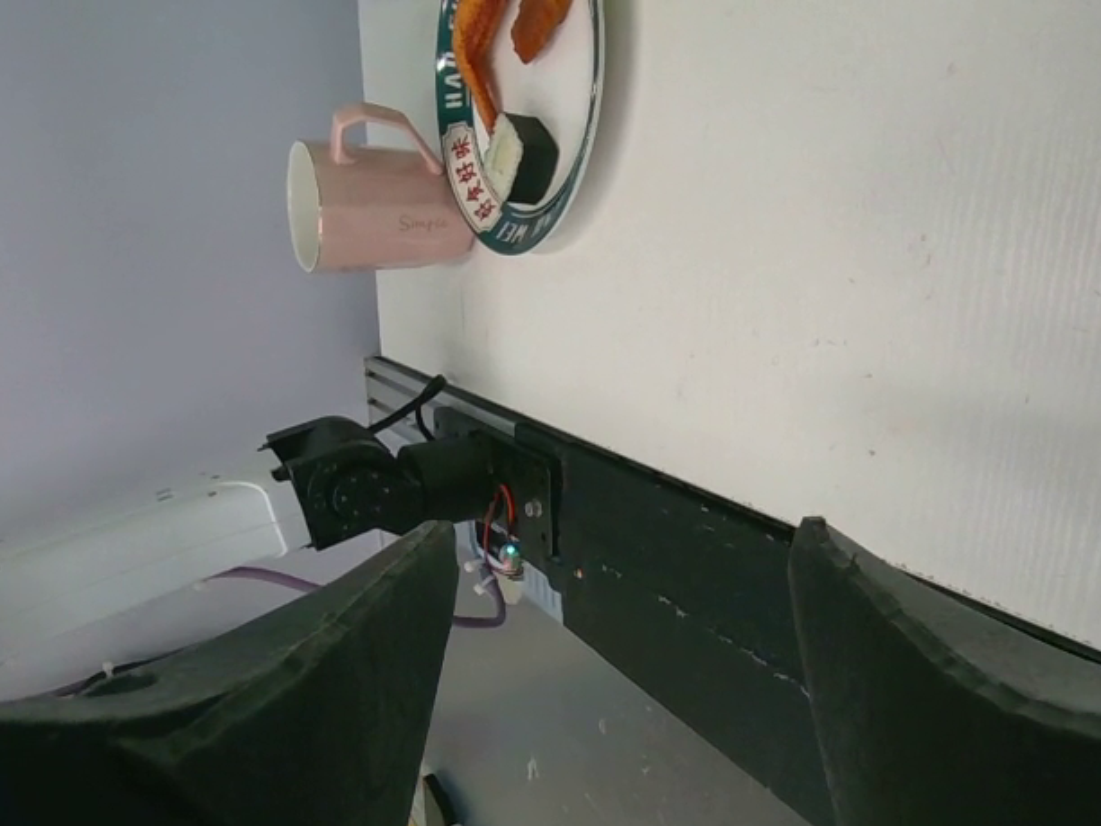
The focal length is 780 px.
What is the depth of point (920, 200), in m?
0.261
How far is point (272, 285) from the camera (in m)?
0.752
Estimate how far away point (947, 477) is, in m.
0.268
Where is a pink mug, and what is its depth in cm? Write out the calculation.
Position in the image: (373, 211)
Opposite edges: (286, 192), (444, 180)
Apparent span = sqrt((444 - 286)^2 + (192 - 180)^2) = 158 px
Actual span: about 10.5 cm
Depth = focal length * actual span / apparent span = 780 * 10.5 / 158 = 51.8 cm
